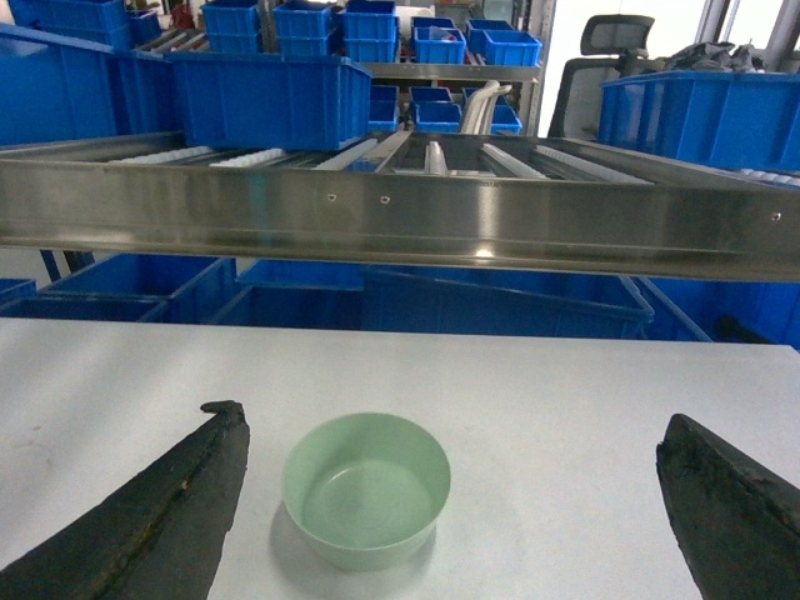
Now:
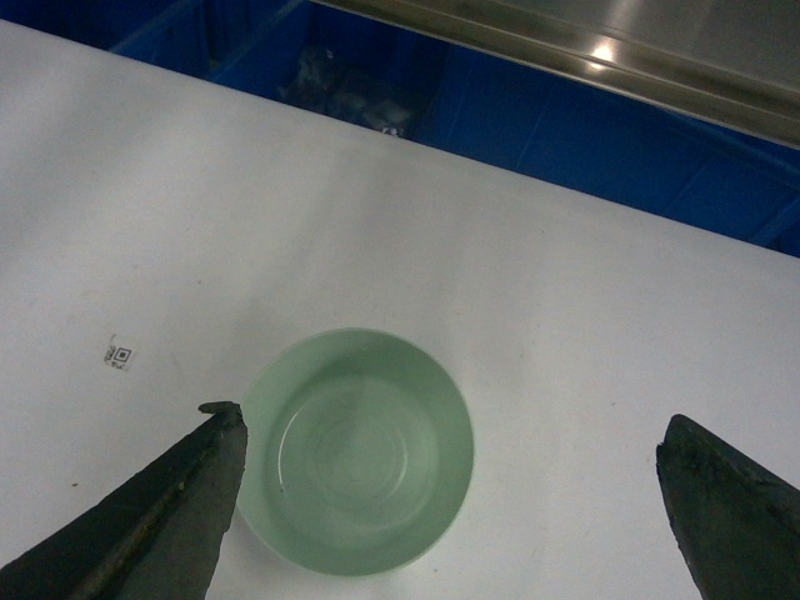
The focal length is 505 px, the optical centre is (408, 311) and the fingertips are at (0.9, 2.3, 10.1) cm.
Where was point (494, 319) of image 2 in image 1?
[440, 411]
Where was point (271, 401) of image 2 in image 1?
[305, 470]
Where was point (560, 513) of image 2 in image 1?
[527, 514]
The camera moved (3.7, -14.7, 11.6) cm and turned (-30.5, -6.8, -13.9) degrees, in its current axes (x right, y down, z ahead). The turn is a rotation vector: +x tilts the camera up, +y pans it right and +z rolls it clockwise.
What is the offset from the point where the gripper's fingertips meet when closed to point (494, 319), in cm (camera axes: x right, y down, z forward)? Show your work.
Match in image 1: (440, 411)
Lens distortion: small
With the camera's turn undone = (440, 411) rotated by (30.5, 6.8, 13.9) degrees = (512, 149)
Shift in y = 149 − 319 = -170 px
Pixels from centre = 149 − 311 = -162 px
Depth = (focal length × move down − pixels from centre × move ahead) ÷ shift = (505 × (-14.7) − (-162) × 11.6) ÷ (-170) = (-7423.5 − (-1879.2)) ÷ (-170) = -5544.3 ÷ (-170) = 32.6 cm
Right of the camera = (x − centre x) × depth ÷ focal length = (494 − 408) × 32.6 ÷ 505 = 5.6 cm
Down from the camera = (y − centre y) × depth ÷ focal length = (319 − 311) × 32.6 ÷ 505 = 0.5 cm
Offset = (right, down, depth) − fingertips = (5.6, 0.5, 32.6) − (0.9, 2.3, 10.1) = (4.7, -1.8, 22.5) cm
Between the fingers? no
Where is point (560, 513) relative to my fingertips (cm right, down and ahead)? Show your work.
Match in image 1: (527, 514)
Lens distortion: small
With the camera's turn undone = (527, 514) rotated by (30.5, 6.8, 13.9) degrees = (563, 267)
Shift in y = 267 − 513 = -246 px
Pixels from centre = 267 − 311 = -44 px
Depth = (focal length × move down − pixels from centre × move ahead) ÷ shift = (505 × (-14.7) − (-44) × 11.6) ÷ (-246) = (-7423.5 − (-510.4)) ÷ (-246) = -6913.1 ÷ (-246) = 28.1 cm
Right of the camera = (x − centre x) × depth ÷ focal length = (560 − 408) × 28.1 ÷ 505 = 8.5 cm
Down from the camera = (y − centre y) × depth ÷ focal length = (513 − 311) × 28.1 ÷ 505 = 11.2 cm
Offset = (right, down, depth) − fingertips = (8.5, 11.2, 28.1) − (0.9, 2.3, 10.1) = (7.6, 8.9, 18.0) cm
Between the fingers? no
